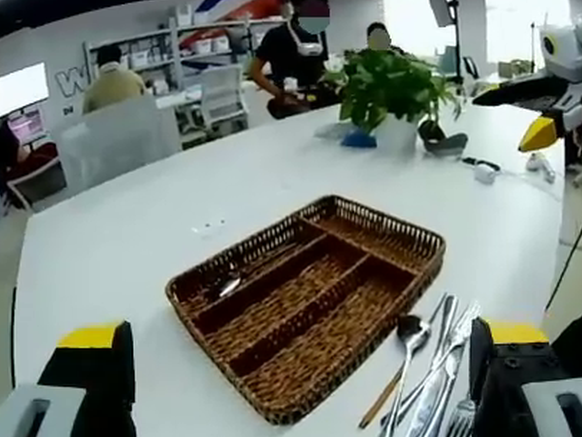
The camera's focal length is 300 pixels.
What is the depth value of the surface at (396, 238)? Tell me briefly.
About 19.6 inches from the camera.
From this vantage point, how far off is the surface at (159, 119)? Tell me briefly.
Depth: 43.2 inches.
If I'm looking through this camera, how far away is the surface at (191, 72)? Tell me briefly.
Close to 164.1 inches.
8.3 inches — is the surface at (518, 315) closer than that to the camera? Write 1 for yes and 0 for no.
0
